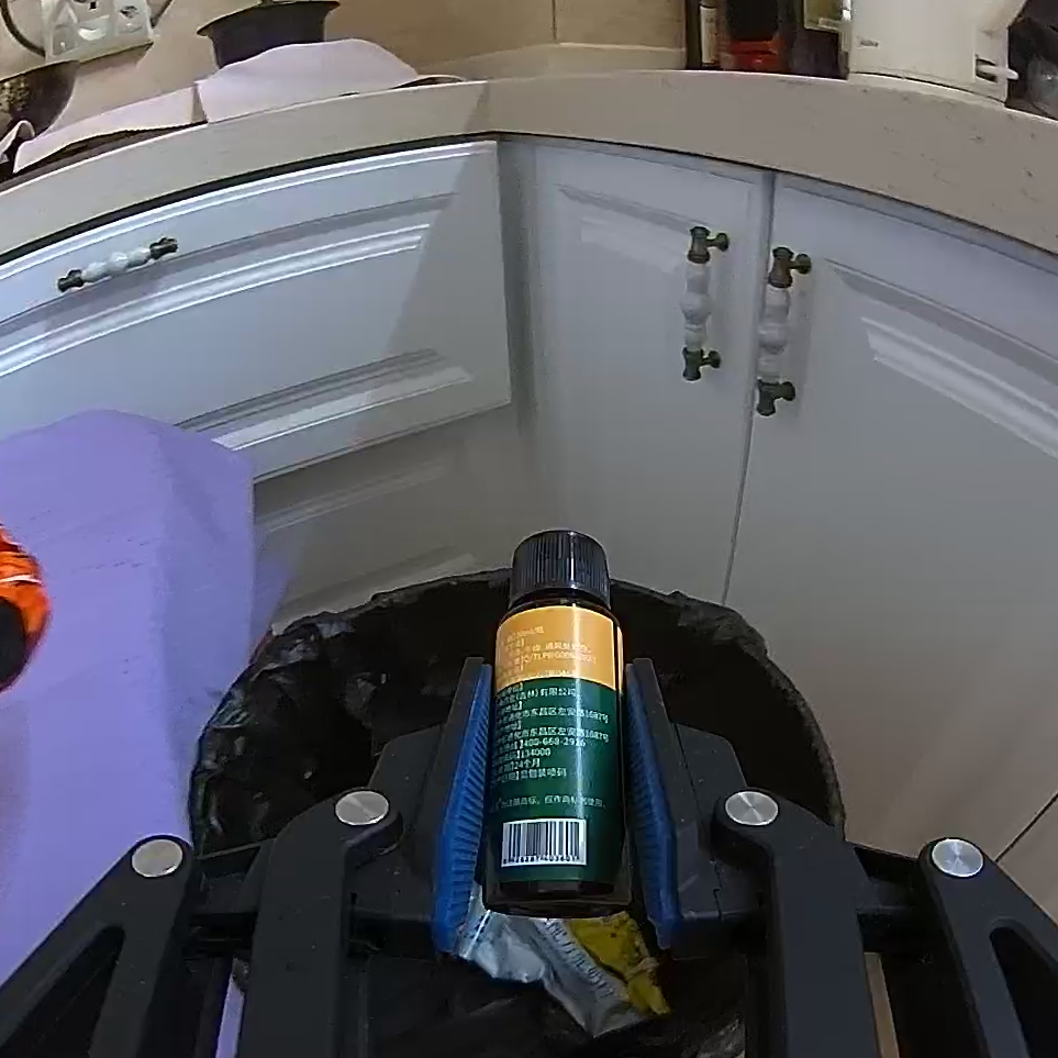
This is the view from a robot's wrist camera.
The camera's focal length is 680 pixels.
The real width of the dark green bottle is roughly 0.8 inches.
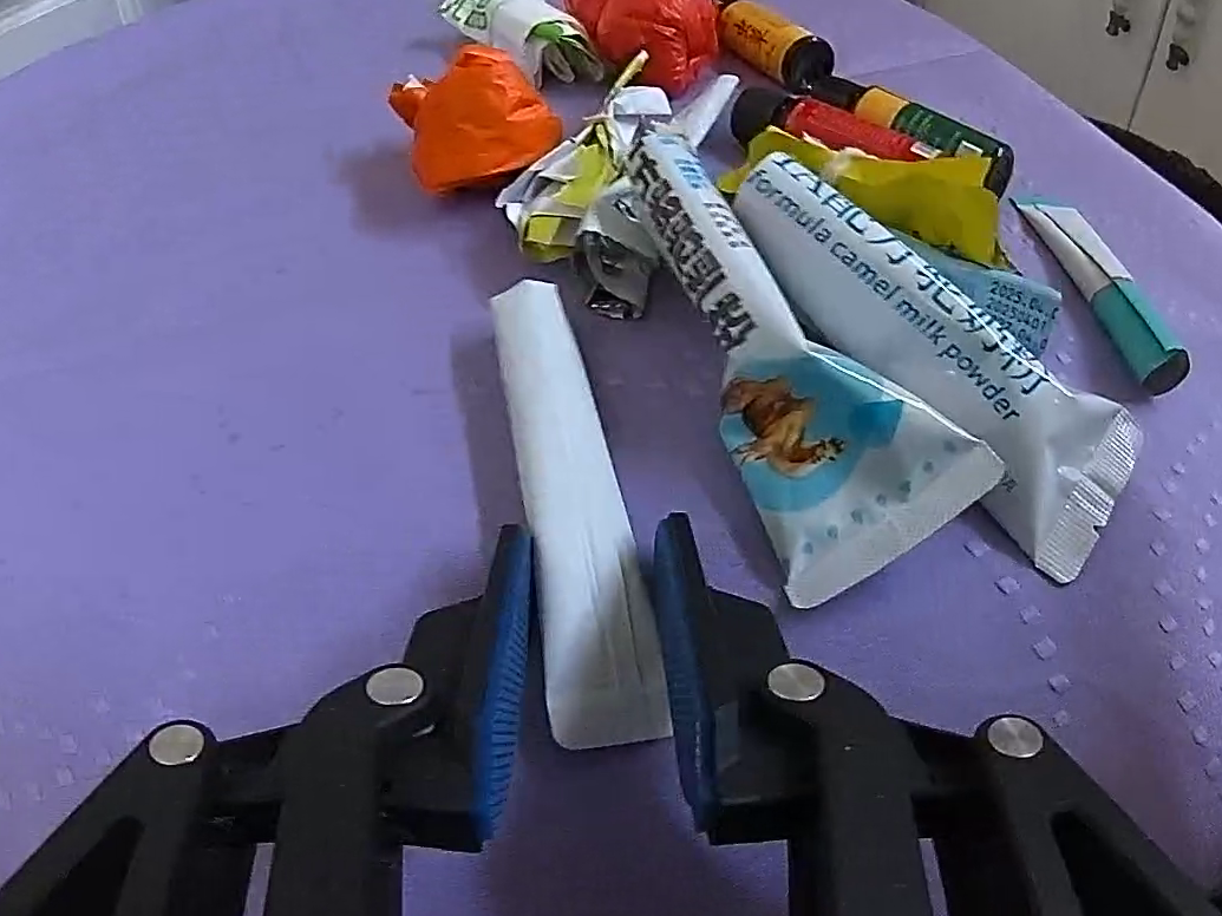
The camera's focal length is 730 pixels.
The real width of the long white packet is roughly 0.7 inches.
